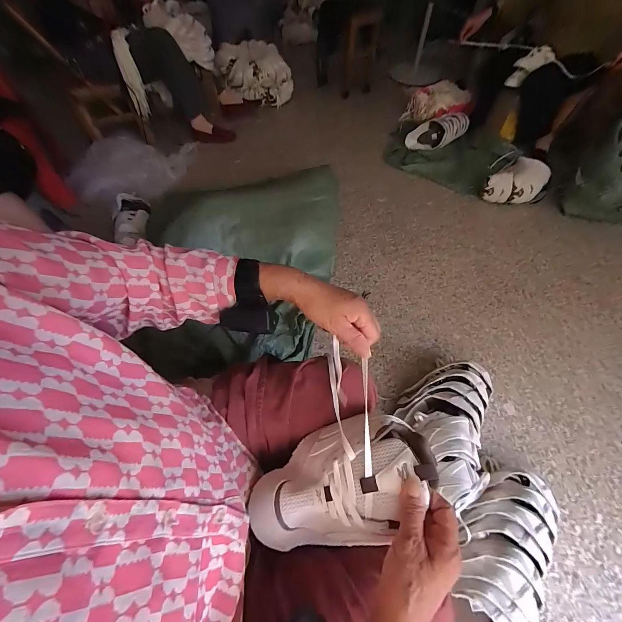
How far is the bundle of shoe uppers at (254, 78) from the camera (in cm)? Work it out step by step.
Edge pixels: (216, 69), (291, 69)
True size ≈ 36.0 cm
Size in the image = 291 - 216 = 75 px
Focal length ≈ 300 px
Depth = focal length · true size / size in the image = 300 · 36.0 / 75 = 144.0 cm
